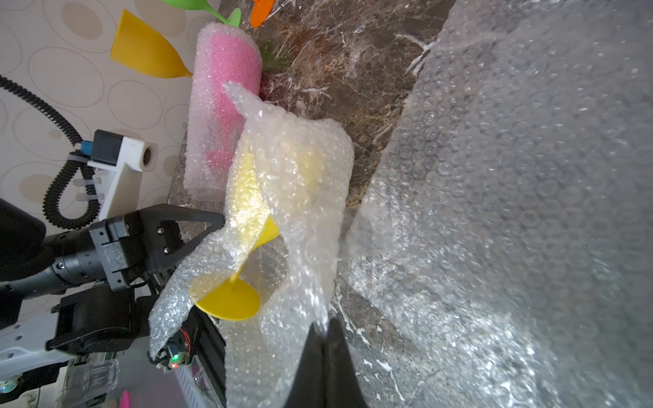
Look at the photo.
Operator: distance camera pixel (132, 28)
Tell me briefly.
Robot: 0.383 m, roughly.
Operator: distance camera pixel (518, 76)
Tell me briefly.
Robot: 0.161 m, roughly.
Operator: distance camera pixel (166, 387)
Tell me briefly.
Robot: 0.421 m, roughly.
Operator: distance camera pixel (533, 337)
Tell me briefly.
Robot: 0.130 m, roughly.
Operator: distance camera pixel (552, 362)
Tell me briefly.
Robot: 0.124 m, roughly.
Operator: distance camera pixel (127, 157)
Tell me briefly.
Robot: 0.235 m, roughly.
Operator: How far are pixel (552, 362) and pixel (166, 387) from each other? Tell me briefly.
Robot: Best guess: 0.563 m.
